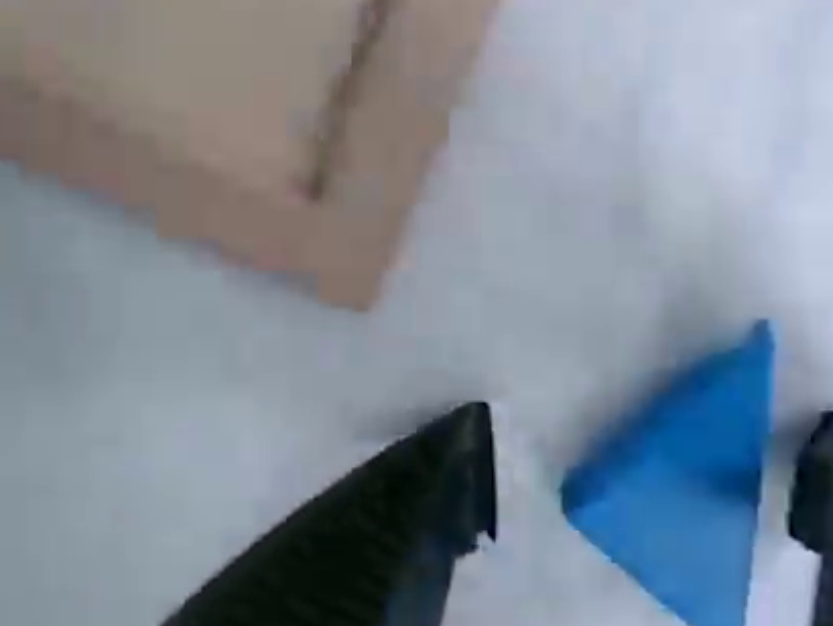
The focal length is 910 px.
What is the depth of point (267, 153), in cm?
10.6
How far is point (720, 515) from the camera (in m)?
0.114
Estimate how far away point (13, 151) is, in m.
0.101
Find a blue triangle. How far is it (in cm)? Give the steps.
Pixel: (687, 496)
Opposite edges: (571, 469), (763, 493)
Size in pixels = √((763 − 571)² + (493 − 469)²) = 193 px
True size ≈ 2.4 cm
Depth = focal length × true size / size in pixels = 910 × 2.4 / 193 = 11.3 cm
